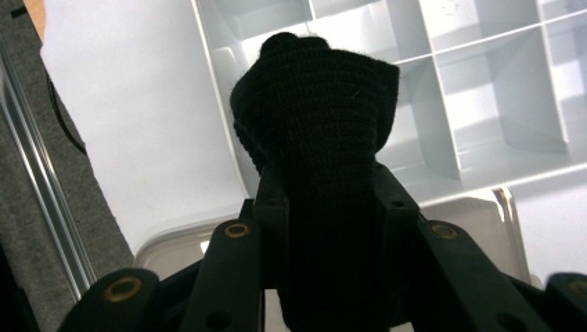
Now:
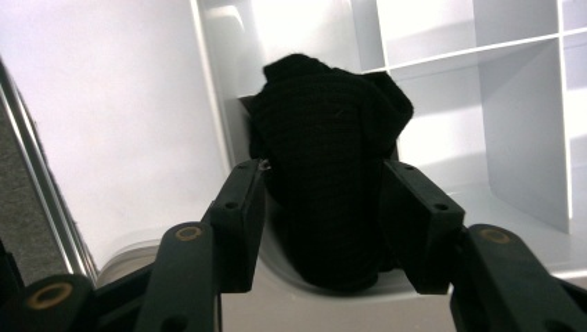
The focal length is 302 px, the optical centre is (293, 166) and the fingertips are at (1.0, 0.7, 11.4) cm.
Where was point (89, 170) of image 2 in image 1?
[125, 175]
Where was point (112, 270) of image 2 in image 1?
[146, 252]
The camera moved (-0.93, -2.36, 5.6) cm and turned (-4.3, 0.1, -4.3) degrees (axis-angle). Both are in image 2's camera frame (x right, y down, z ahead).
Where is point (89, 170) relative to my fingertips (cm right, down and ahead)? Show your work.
In image 1: (125, 175)
Lens distortion: small
Without the rotation = (125, 175) rotated by (4.3, -0.1, 4.3) degrees = (125, 140)
Disparity in x = 125 - 89 = 36 px
Pixels from centre = 125 - 293 = -168 px
Depth = (focal length · move right - pixels from centre · move ahead) / disparity = (302 · (-0.93) - (-168) · 5.6) / 36 = (-280.86 - (-940.8)) / 36 = 659.94 / 36 = 18.3 cm
Right of the camera = (x - centre x) · depth / focal length = (89 - 293) · 18.3 / 302 = -12.4 cm
Down from the camera = (y - centre y) · depth / focal length = (170 - 166) · 18.3 / 302 = 0.2 cm
From the fingertips = (right, down, depth) - fingertips = (-12.4, 0.2, 18.3) - (1.0, 0.7, 11.4) = (-13.4, -0.5, 6.9) cm
If I closed now, would that point be between the fingertips? no
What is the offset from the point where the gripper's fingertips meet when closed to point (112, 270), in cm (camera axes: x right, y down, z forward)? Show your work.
In image 1: (146, 252)
Lens distortion: small
Without the rotation = (146, 252) rotated by (4.3, -0.1, 4.3) degrees = (143, 217)
Disparity in y = 217 - 270 = -53 px
Pixels from centre = 217 - 166 = 51 px
Depth = (focal length · move down - pixels from centre · move ahead) / disparity = (302 · (-2.36) - 51 · 5.6) / (-53) = (-712.72 - 285.6) / (-53) = -998.32 / (-53) = 18.8 cm
Right of the camera ≈ -11.4 cm
Down from the camera ≈ 6.6 cm
From the fingertips = (right, down, depth) - fingertips = (-11.4, 6.6, 18.8) - (1.0, 0.7, 11.4) = (-12.4, 5.9, 7.4) cm
If I closed now, would that point be between the fingertips? no
